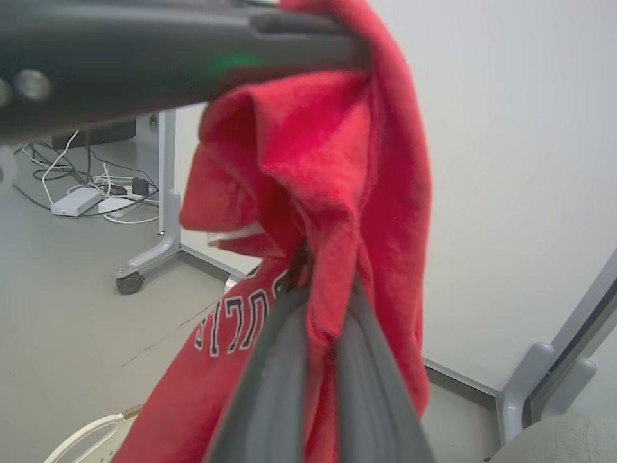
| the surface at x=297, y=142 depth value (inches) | 2.5 |
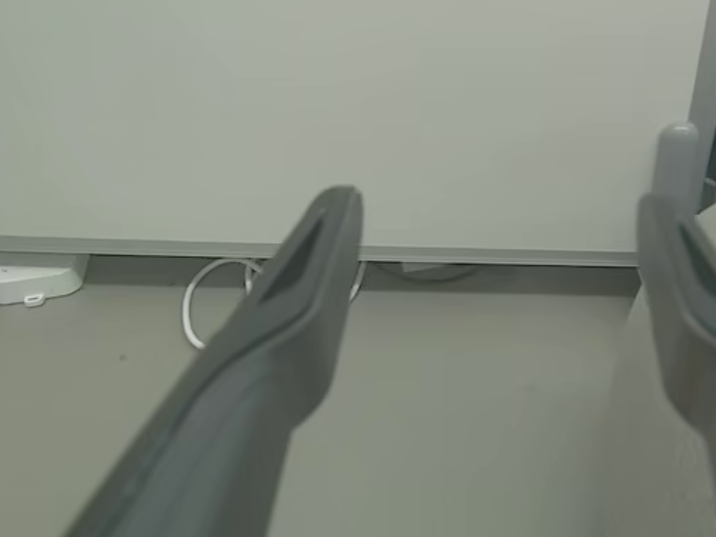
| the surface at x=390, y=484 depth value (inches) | 25.6 |
